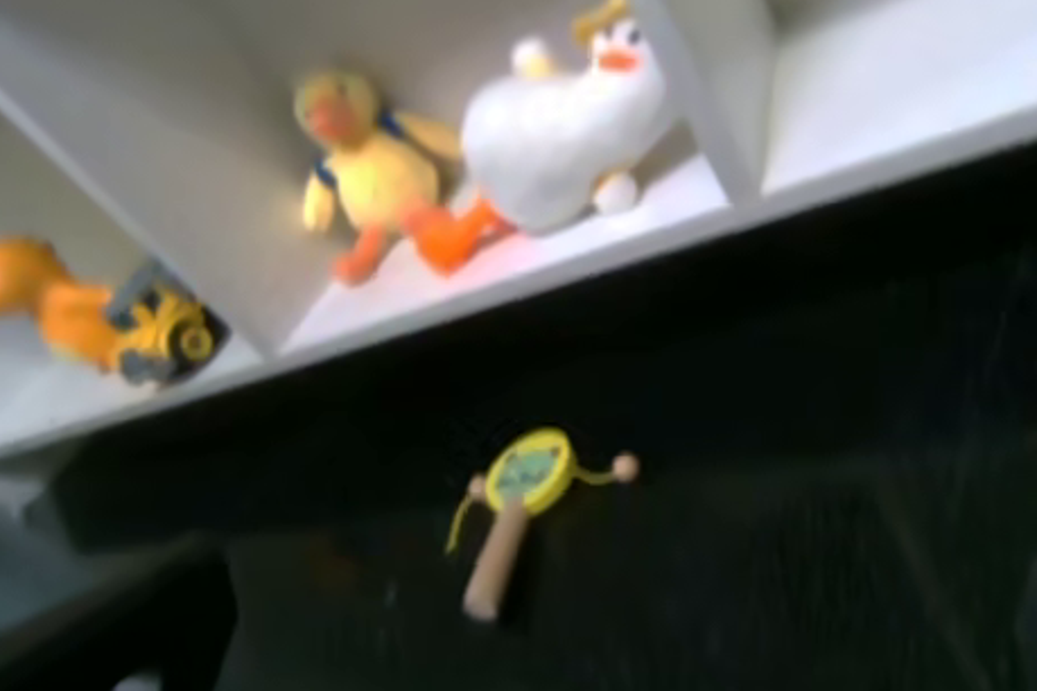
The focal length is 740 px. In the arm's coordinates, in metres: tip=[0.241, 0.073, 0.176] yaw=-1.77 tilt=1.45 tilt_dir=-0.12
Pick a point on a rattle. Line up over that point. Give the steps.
Rattle: pixel (513, 493)
Where the gripper would land: below the image
Error right in the image ≈ -0.132 m
Error up in the image ≈ 0.184 m
Image right, in the arm's axes = (cos(yaw), sin(yaw)) = (cos(-1.77), sin(-1.77)) = (-0.198, -0.980)
Image up, in the arm's axes = (-sin(yaw), cos(yaw)) = (0.980, -0.198)
Move = error right × image right + error up × image up = -0.132 × (-0.198, -0.980) + 0.184 × (0.980, -0.198) = (0.206, 0.093) m
New position = tip + move = (0.241, 0.073) + (0.206, 0.093) = (0.447, 0.166) m
Distance to move = √(0.206² + 0.093²) = 0.226 m
Already lined up (within 0.02 m)? 0.226 ≥ 0.02, so no
